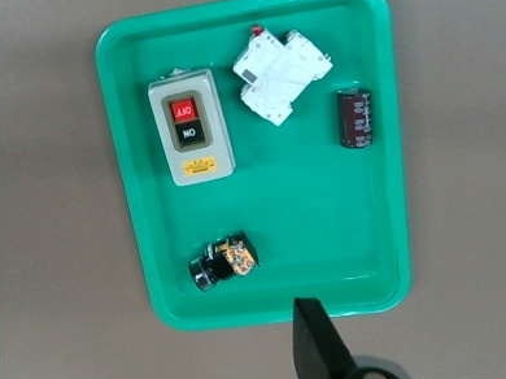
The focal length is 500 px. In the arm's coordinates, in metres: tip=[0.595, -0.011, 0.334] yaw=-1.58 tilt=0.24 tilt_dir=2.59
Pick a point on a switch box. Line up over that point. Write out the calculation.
Switch box: pixel (184, 101)
Spot straight below the gripper: (207, 96)
Gap right in the image ~ -0.019 m
Gap up in the image ~ -0.005 m
Image right, in the arm's axes = (cos(yaw), sin(yaw)) = (cos(-1.58), sin(-1.58)) = (-0.009, -1.000)
Image up, in the arm's axes = (-sin(yaw), cos(yaw)) = (1.000, -0.009)
Move = gap right * image right + gap up * image up = -0.019 * (-0.009, -1.000) + (-0.005) * (1.000, -0.009) = (-0.005, 0.019) m
New position = tip + move = (0.595, -0.011) + (-0.005, 0.019) = (0.590, 0.008) m
Distance to move = sqrt((-0.005)**2 + 0.019**2) = 0.01965 m
Lined up to begin with (within 0.02 m)? 0.01965 < 0.02, so yes
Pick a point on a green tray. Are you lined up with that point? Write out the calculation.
Green tray: pixel (321, 205)
Spot straight below the gripper: (207, 96)
Gap right in the image ~ 0.111 m
Gap up in the image ~ -0.124 m
Image right, in the arm's axes = (cos(yaw), sin(yaw)) = (cos(-1.58), sin(-1.58)) = (-0.009, -1.000)
Image up, in the arm's axes = (-sin(yaw), cos(yaw)) = (1.000, -0.009)
Move = gap right * image right + gap up * image up = 0.111 * (-0.009, -1.000) + (-0.124) * (1.000, -0.009) = (-0.125, -0.110) m
New position = tip + move = (0.595, -0.011) + (-0.125, -0.110) = (0.470, -0.121) m
Distance to move = sqrt((-0.125)**2 + (-0.110)**2) = 0.167 m
Lined up (within 0.02 m)? 0.167 >= 0.02, so no
